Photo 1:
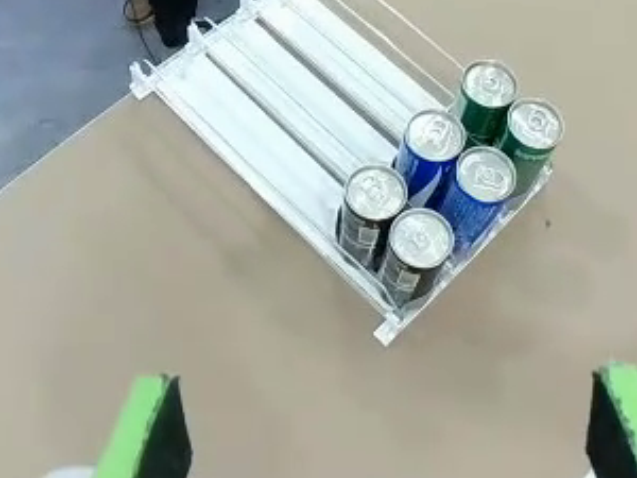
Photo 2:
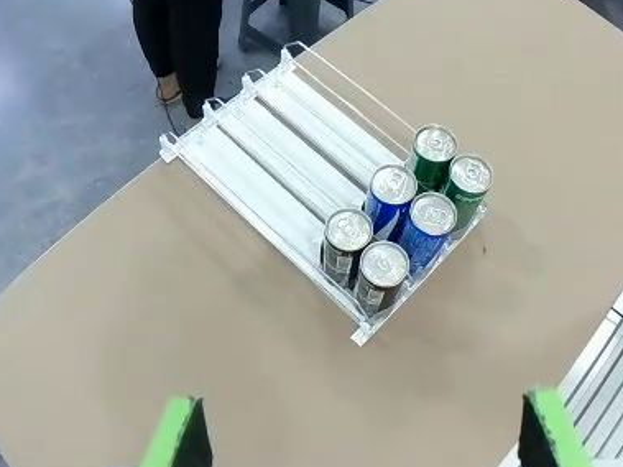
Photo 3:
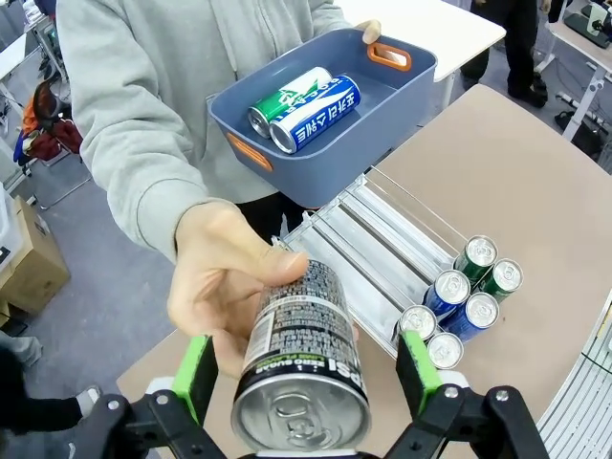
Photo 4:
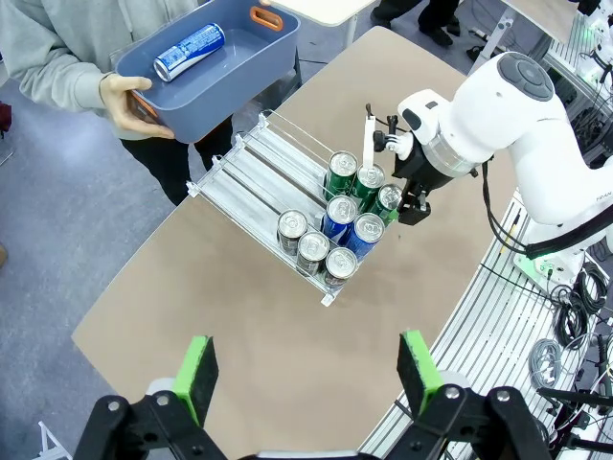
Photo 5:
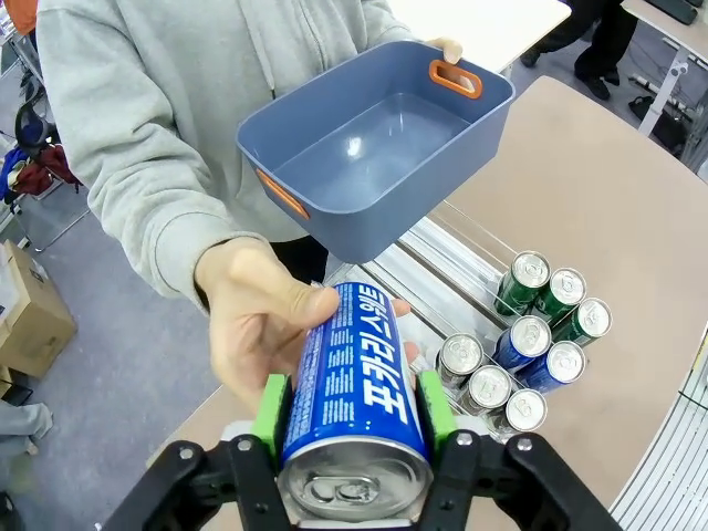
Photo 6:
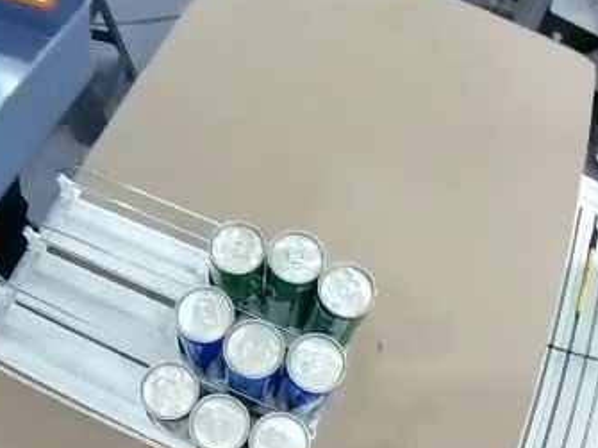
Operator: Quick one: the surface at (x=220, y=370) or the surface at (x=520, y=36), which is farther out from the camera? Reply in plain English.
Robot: That's the surface at (x=520, y=36).
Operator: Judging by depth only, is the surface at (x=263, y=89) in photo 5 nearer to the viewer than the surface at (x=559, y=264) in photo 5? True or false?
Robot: true
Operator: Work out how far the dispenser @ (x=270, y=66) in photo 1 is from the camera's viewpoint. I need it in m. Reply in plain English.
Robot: Somewhere near 0.804 metres.
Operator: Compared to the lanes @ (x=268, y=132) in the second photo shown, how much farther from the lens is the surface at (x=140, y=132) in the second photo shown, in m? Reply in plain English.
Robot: Estimated 1.056 metres.
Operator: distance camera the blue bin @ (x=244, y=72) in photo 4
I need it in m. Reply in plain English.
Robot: Close to 0.511 metres.
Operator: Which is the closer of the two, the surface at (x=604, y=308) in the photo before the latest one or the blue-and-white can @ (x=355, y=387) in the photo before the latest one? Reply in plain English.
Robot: The blue-and-white can @ (x=355, y=387) in the photo before the latest one is closer to the camera.
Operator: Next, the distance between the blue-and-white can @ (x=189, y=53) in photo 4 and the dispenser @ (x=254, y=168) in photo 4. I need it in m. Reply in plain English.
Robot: Best guess: 0.285 metres.
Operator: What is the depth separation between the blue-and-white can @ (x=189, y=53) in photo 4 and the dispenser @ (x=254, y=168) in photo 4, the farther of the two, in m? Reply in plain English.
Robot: Something like 0.192 metres.
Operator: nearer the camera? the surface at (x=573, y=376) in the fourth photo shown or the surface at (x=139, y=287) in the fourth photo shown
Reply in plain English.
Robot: The surface at (x=139, y=287) in the fourth photo shown is nearer.
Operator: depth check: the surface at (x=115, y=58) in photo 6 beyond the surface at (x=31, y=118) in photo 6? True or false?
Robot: true
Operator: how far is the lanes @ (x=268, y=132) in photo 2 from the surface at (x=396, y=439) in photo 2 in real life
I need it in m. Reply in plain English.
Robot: Approximately 0.444 metres.
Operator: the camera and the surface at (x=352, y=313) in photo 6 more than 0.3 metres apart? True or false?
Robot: true
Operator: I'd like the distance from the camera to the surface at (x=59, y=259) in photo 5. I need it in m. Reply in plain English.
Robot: It's roughly 1.855 metres from the lens.
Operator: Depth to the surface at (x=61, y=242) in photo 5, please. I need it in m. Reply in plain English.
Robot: The camera is 1.906 metres from the surface at (x=61, y=242) in photo 5.
